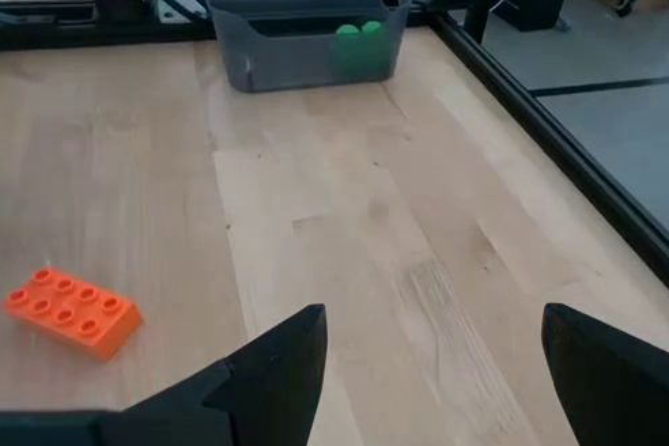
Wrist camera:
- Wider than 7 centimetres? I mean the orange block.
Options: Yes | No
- No
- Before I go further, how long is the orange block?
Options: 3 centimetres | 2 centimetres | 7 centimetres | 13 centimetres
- 7 centimetres
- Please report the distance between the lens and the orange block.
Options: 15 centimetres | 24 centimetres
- 24 centimetres
